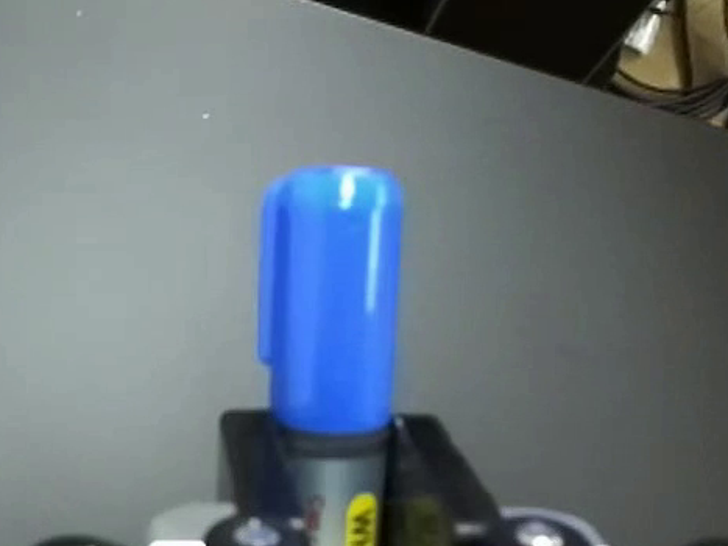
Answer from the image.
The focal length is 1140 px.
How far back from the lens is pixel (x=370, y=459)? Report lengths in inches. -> Pixel (x=370, y=459) sits about 6.4 inches away.
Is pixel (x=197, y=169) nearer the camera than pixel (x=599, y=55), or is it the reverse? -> Pretty sure it's pixel (x=197, y=169).
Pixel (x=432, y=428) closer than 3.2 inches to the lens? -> no
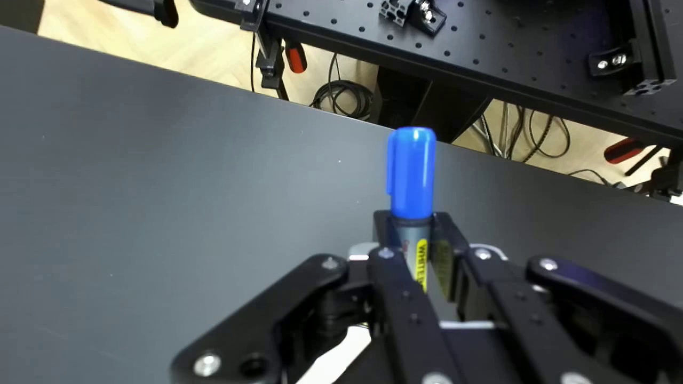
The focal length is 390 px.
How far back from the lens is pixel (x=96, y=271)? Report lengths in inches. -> Pixel (x=96, y=271) sits about 15.6 inches away.
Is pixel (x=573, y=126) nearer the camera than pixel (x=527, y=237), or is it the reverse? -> Pretty sure it's pixel (x=527, y=237).
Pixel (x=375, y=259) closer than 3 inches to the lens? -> no
